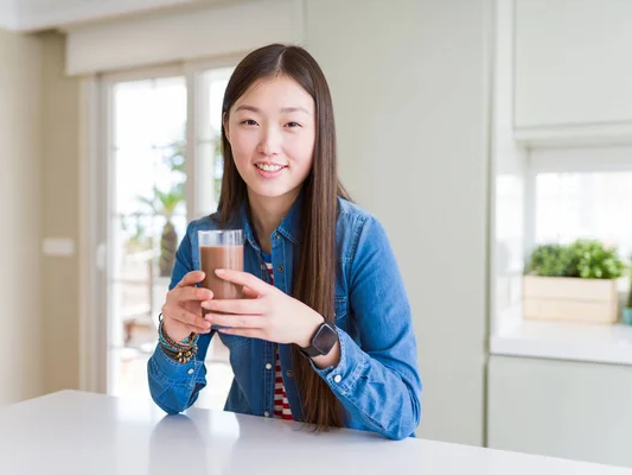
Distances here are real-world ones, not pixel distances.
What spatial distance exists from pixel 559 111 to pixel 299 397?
156cm

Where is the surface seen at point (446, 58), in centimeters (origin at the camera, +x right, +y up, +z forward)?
(45, 61, 226)

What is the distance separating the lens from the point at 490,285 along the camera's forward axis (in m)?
2.22

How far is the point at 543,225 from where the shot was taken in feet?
9.31

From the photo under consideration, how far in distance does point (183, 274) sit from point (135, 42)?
2299mm

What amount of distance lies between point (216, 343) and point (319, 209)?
2243mm

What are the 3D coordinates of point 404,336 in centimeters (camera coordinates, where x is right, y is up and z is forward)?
(16, -18, 121)

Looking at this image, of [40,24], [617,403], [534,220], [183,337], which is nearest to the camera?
[183,337]

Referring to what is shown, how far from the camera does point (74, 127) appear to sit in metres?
3.68

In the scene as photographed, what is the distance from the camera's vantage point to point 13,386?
11.8ft

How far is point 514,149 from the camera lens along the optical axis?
2.54m

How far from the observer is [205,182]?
3340mm

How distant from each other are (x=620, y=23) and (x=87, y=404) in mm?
2038

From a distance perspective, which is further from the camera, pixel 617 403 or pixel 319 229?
pixel 617 403

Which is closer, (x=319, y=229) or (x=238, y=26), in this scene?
(x=319, y=229)

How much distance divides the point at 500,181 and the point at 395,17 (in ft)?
2.26

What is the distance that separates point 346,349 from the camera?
3.60 ft

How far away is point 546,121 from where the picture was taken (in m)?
2.36

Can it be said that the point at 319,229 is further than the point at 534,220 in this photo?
No

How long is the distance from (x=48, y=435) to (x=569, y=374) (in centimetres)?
160

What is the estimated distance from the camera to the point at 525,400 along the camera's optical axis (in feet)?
7.09

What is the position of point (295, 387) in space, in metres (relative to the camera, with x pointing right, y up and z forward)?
(-0.04, -0.30, 1.31)

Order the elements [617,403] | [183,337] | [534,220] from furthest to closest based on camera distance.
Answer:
1. [534,220]
2. [617,403]
3. [183,337]
